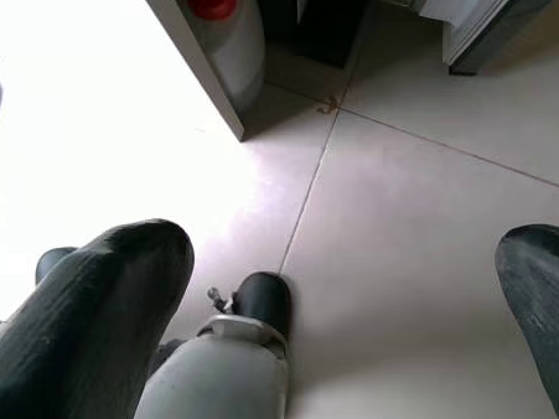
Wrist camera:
Q: Measure the point at <356, 408> to the point at <260, 1>, straight line.
a. 430.6 cm
b. 209.4 cm
c. 101.8 cm
d. 49.5 cm
A: d. 49.5 cm
Q: How far away does the point at <487, 187> sit from the point where this was shot?
a. 63.3 cm
b. 123.8 cm
A: a. 63.3 cm
Q: Distance from camera to the point at <315, 355>: does it exceed 100 cm?
a. Yes
b. No
A: b. No
Q: Find the distance between the point at <356, 408> and the camera.
a. 62.8 cm
b. 159.1 cm
c. 39.5 cm
d. 100.0 cm
A: a. 62.8 cm
Q: Find the distance between the point at <210, 31> and the camera.
a. 24.9 cm
b. 42.7 cm
A: b. 42.7 cm
